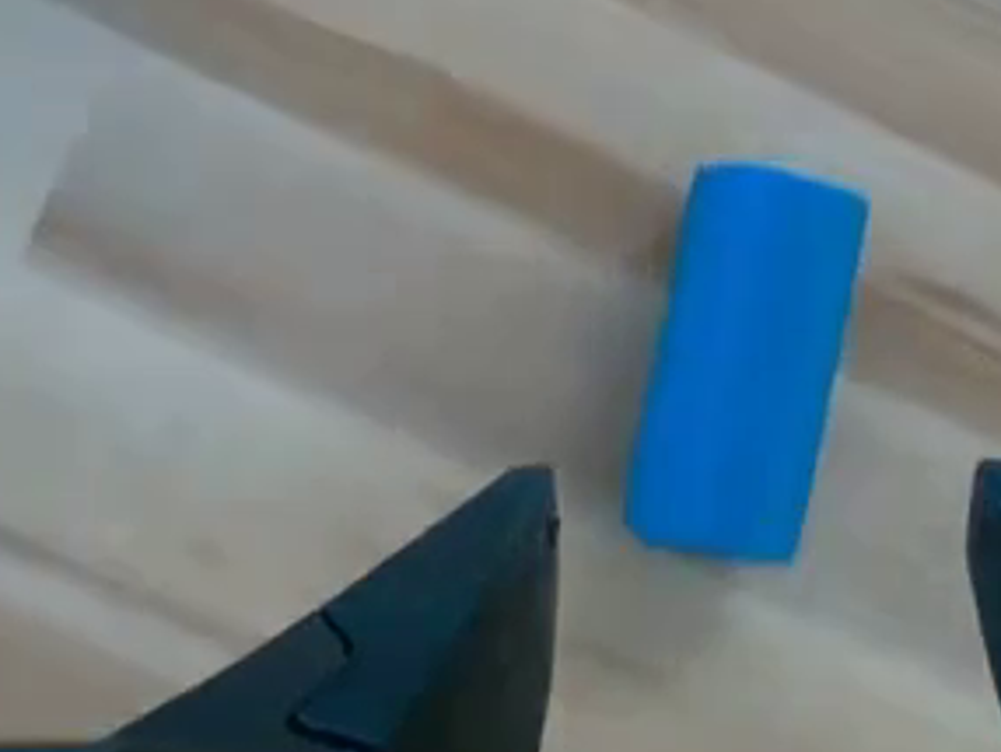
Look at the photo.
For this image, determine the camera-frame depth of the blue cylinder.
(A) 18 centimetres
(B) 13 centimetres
A

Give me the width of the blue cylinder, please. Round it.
3 centimetres

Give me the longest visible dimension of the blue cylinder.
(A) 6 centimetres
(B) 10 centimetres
A

